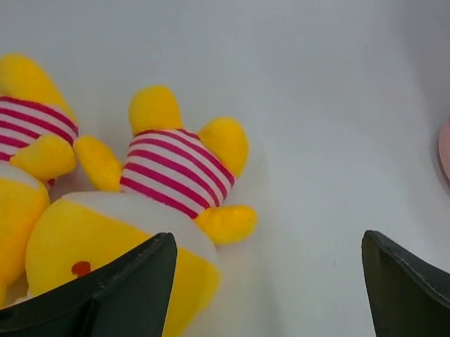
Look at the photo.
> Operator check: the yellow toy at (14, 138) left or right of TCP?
It's left for the yellow toy at (14, 138).
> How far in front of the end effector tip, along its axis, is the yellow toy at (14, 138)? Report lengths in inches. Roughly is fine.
I'd say 5 in.
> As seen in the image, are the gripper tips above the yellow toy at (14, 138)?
No.
